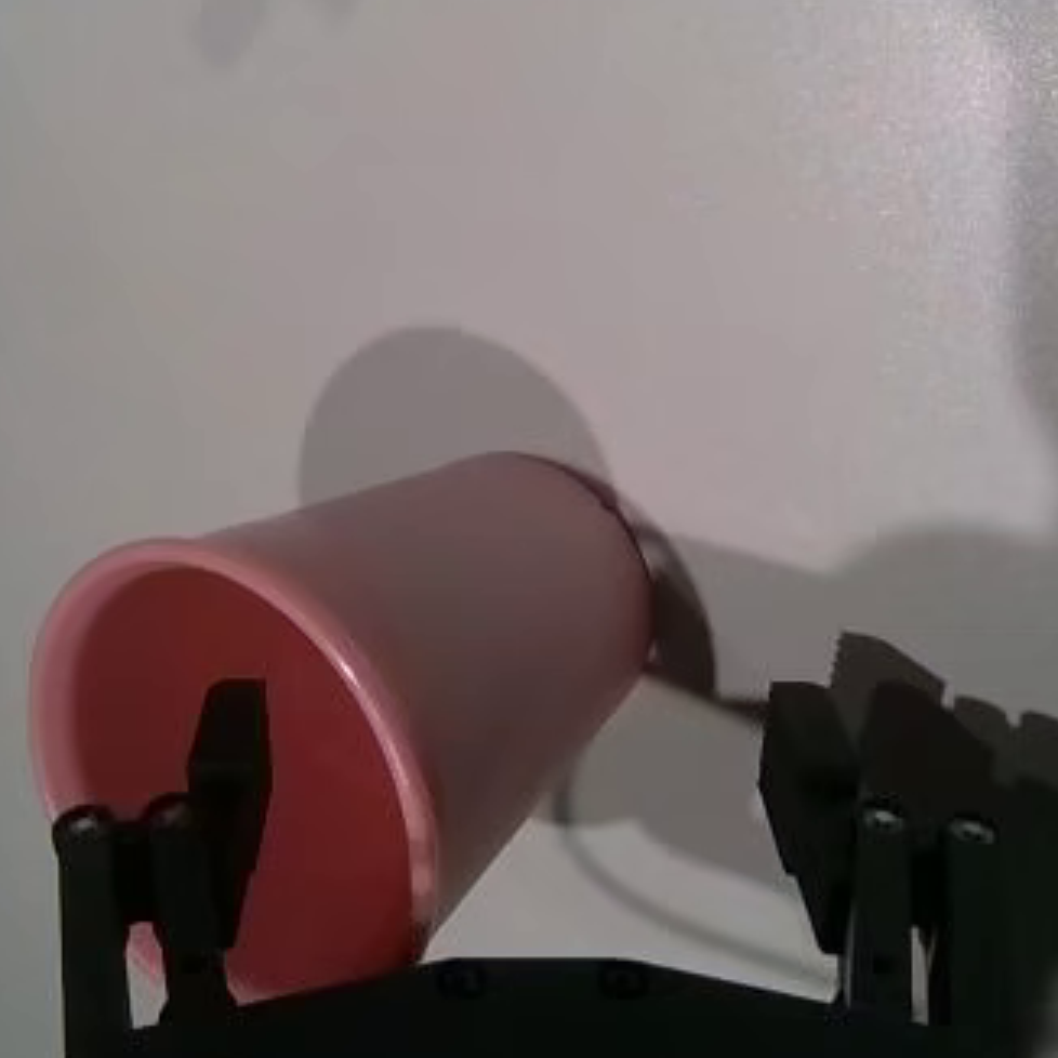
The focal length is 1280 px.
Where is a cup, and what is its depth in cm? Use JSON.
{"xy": [462, 637], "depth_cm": 16.1}
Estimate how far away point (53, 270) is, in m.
0.283
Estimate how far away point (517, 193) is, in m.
0.217
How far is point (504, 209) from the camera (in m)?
0.218
